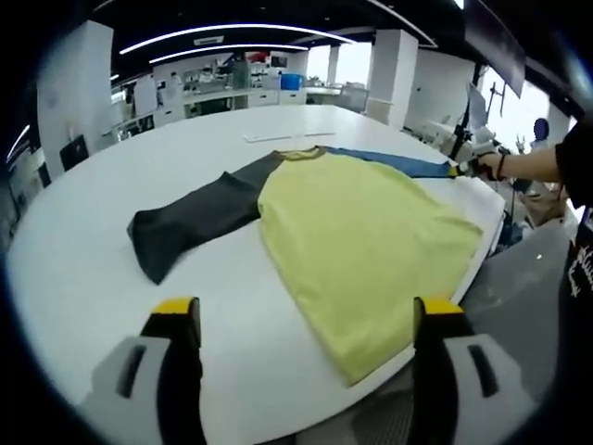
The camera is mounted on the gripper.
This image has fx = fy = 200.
The spot at 392,374 has a depth from the camera of 125 millimetres.
The spot at 360,229 is at a depth of 270 millimetres.
Between the spot at 338,155 and the spot at 316,74, the more distant from the lens is the spot at 316,74.
Comparing the spot at 155,101 and the spot at 377,322, the smaller distance from the camera belongs to the spot at 377,322.
As far as I can tell, the spot at 317,288 is 197 millimetres from the camera.
